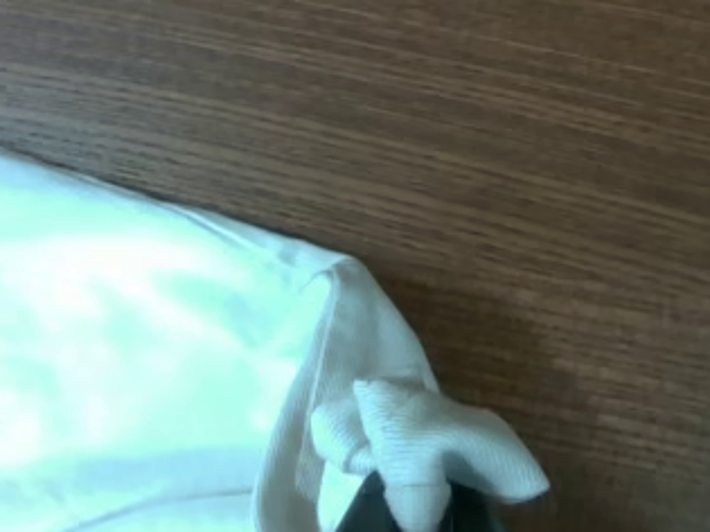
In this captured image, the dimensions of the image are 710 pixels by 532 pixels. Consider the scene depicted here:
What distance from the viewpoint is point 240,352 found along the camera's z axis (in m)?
0.19

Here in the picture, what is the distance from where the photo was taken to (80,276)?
202mm

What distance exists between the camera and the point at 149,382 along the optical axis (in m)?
0.20

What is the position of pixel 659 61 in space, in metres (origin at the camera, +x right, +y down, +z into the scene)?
(0.080, -0.054, 0.183)

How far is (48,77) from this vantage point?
0.21 meters

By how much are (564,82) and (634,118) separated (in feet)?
0.07

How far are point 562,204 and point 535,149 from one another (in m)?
0.02

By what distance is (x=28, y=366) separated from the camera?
0.20 metres

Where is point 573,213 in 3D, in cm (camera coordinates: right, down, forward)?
(5.7, -1.4, 18.4)

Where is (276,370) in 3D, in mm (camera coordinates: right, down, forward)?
(-20, 27, 192)

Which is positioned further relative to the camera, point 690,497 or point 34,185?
point 34,185

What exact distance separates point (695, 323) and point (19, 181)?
0.603ft

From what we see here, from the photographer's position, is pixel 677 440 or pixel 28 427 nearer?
pixel 677 440

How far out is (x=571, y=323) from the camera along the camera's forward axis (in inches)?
7.16

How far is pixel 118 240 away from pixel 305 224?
49mm

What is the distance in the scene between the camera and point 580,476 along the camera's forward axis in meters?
0.18

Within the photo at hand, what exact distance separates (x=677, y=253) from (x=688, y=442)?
0.05m

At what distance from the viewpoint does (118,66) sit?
0.690 feet

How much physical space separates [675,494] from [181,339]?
0.13 metres

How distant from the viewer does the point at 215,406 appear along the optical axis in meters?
0.20
